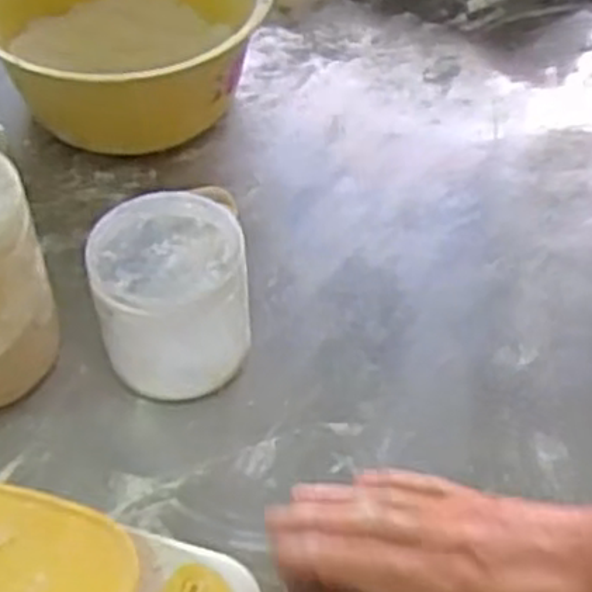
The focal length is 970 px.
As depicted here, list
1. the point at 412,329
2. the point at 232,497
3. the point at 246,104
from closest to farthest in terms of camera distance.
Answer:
the point at 232,497 < the point at 412,329 < the point at 246,104

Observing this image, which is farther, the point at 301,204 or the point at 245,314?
the point at 301,204

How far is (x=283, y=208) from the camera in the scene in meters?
0.650

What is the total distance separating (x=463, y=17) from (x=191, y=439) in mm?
450

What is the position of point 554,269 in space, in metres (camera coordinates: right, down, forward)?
(0.166, -0.017, 0.620)

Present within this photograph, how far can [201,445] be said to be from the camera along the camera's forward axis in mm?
533

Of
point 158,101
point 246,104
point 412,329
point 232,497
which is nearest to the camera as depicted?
point 232,497

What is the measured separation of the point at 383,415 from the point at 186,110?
0.846 feet

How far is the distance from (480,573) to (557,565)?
33 mm

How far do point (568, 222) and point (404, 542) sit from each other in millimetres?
286

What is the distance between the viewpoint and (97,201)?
2.160ft

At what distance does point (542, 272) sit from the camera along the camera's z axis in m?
0.618

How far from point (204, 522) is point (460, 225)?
0.260 meters

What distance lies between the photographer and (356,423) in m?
0.542

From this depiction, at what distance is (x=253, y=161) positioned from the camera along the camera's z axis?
2.228ft

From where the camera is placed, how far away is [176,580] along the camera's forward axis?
46.5cm

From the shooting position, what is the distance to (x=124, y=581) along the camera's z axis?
0.460 m

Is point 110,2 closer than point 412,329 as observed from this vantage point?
No

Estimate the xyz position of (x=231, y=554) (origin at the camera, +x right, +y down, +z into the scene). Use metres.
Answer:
(-0.033, 0.130, 0.492)

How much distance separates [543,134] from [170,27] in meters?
0.290

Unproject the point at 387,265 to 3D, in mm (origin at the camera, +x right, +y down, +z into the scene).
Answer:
(58, -20, 614)

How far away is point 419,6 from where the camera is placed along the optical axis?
2.650ft
